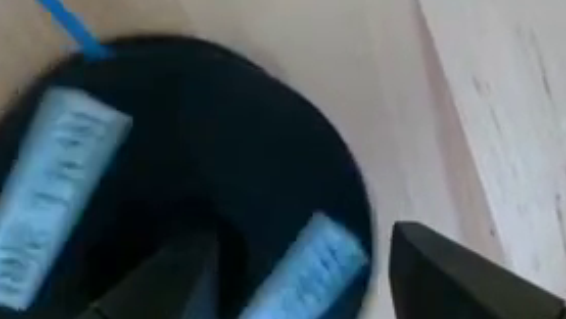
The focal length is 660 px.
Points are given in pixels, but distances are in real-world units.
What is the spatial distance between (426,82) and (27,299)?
0.080 m

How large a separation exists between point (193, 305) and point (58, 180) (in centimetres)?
3.9

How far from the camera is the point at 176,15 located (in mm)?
112

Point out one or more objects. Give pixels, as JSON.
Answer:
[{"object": "round black puck", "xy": [150, 244]}]

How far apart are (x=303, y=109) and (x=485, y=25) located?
4.0cm

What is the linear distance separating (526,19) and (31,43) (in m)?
0.090

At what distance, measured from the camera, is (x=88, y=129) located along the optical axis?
104 mm

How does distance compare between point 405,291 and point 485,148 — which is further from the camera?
point 485,148

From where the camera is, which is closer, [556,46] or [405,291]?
[405,291]

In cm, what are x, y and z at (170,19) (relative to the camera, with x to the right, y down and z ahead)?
(-1.9, -2.4, 11.2)

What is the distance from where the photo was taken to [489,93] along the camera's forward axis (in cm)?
12.8

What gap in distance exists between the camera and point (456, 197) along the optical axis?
0.433ft

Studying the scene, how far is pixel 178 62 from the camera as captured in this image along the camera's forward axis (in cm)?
10.6

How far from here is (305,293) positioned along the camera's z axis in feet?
0.379

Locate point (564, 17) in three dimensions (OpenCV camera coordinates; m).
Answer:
(0.053, -0.027, 0.127)

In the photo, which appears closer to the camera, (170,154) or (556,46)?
(170,154)

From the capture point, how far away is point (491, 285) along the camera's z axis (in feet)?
0.269

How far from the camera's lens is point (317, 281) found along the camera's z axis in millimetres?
116
